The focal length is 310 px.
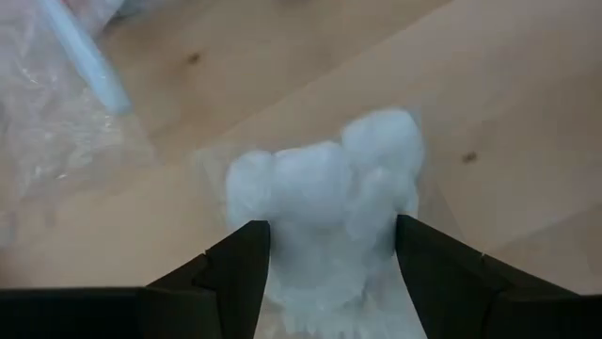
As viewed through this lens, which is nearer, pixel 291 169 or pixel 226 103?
pixel 291 169

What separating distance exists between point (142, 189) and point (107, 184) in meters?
0.02

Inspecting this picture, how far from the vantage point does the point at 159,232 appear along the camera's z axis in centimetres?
14.0

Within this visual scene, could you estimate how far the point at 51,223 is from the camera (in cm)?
14.8

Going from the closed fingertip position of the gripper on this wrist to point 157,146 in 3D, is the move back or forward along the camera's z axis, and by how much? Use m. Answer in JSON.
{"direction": "forward", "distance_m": 0.023}

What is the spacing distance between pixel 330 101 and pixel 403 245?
0.196ft

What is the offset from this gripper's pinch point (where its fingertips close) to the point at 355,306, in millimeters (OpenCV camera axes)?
(9, 31, 5)

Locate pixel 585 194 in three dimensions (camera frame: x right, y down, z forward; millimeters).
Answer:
(103, 8, 111)

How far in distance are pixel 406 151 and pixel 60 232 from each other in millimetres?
165

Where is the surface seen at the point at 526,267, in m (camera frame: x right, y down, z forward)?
(0.086, 0.037, 0.116)

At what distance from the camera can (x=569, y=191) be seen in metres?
0.11

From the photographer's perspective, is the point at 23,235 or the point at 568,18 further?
the point at 23,235

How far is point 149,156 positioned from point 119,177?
0.02 meters

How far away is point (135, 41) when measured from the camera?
0.419ft

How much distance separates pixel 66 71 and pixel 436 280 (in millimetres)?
168

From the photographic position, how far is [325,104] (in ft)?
0.39

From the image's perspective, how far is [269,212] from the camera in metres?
0.10

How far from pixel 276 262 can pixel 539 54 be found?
0.12 metres

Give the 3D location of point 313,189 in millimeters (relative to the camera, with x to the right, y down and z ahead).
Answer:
(3, 5, 101)

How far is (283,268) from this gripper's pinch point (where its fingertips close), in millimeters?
23

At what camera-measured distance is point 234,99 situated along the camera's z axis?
0.12 m

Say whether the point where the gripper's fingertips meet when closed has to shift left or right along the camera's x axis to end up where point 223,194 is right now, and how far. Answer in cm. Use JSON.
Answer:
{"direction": "left", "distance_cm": 4.4}

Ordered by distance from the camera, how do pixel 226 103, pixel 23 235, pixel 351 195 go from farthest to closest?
pixel 23 235
pixel 226 103
pixel 351 195

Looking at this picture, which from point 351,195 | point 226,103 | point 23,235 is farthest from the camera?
point 23,235

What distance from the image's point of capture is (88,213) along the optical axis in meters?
0.14

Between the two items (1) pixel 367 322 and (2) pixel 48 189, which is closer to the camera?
(1) pixel 367 322

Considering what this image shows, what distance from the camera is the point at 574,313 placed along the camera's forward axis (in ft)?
0.14
